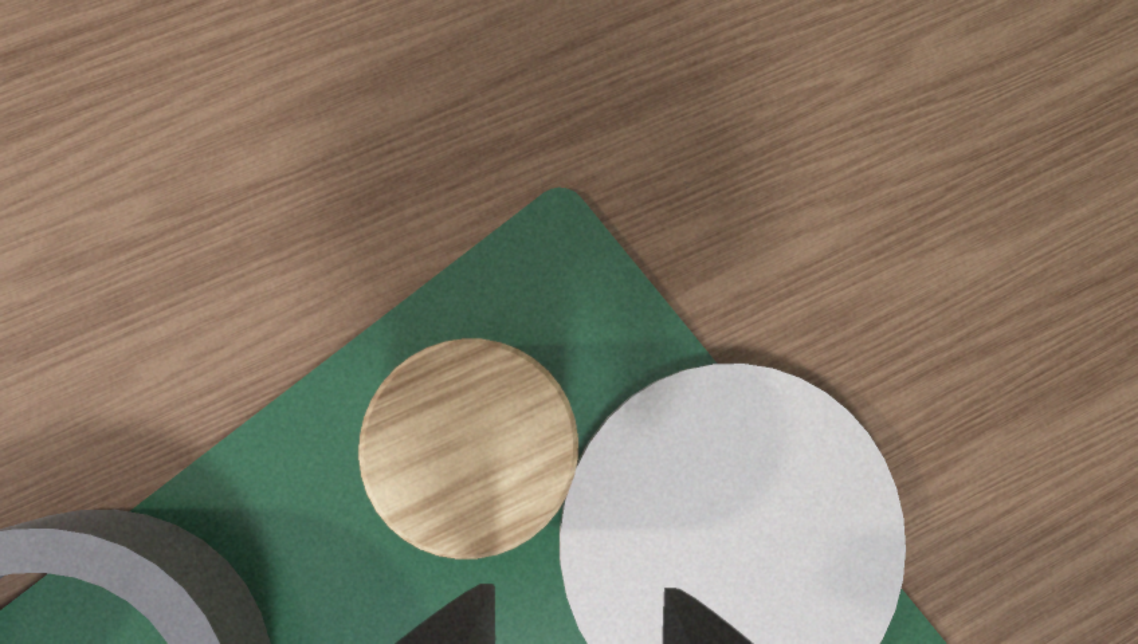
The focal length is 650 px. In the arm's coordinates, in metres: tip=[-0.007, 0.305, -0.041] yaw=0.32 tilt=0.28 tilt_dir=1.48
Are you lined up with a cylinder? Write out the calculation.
Cylinder: pixel (469, 448)
Going straight down, the gripper lands at: (559, 553)
Error right in the image ~ -0.025 m
Error up in the image ~ 0.033 m
Image right, in the arm's axes = (cos(yaw), sin(yaw)) = (cos(0.32), sin(0.32)) = (0.949, 0.315)
Image up, in the arm's axes = (-sin(yaw), cos(yaw)) = (-0.315, 0.949)
Move = error right * image right + error up * image up = -0.025 * (0.949, 0.315) + 0.033 * (-0.315, 0.949) = (-0.034, 0.023) m
New position = tip + move = (-0.007, 0.305) + (-0.034, 0.023) = (-0.041, 0.328) m
Distance to move = sqrt((-0.034)**2 + 0.023**2) = 0.041 m
Lined up (within 0.02 m)? 0.041 >= 0.02, so no
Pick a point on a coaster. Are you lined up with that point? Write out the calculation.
Coaster: pixel (733, 513)
Going straight down, the gripper lands at: (559, 553)
Error right in the image ~ 0.049 m
Error up in the image ~ 0.011 m
Image right, in the arm's axes = (cos(yaw), sin(yaw)) = (cos(0.32), sin(0.32)) = (0.949, 0.315)
Image up, in the arm's axes = (-sin(yaw), cos(yaw)) = (-0.315, 0.949)
Move = error right * image right + error up * image up = 0.049 * (0.949, 0.315) + 0.011 * (-0.315, 0.949) = (0.043, 0.026) m
New position = tip + move = (-0.007, 0.305) + (0.043, 0.026) = (0.036, 0.331) m
Distance to move = sqrt(0.043**2 + 0.026**2) = 0.050 m
Lined up (within 0.02 m)? 0.050 >= 0.02, so no
